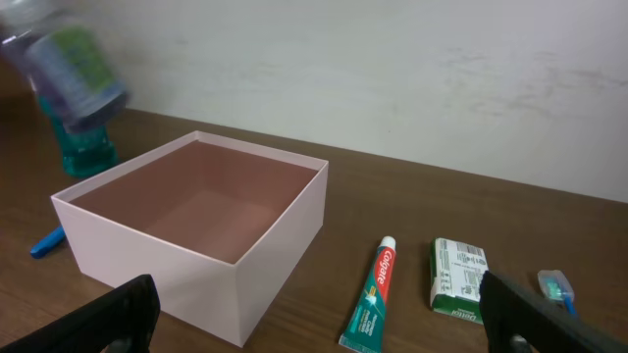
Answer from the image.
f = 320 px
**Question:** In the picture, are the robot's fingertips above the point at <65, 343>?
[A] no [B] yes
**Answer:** B

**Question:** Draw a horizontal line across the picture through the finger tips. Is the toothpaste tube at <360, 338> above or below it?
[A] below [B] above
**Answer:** A

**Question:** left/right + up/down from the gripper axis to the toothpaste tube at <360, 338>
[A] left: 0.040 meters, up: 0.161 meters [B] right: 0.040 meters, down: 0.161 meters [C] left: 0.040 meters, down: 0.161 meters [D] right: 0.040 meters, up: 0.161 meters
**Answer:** B

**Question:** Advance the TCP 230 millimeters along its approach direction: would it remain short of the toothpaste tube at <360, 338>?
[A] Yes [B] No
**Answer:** B

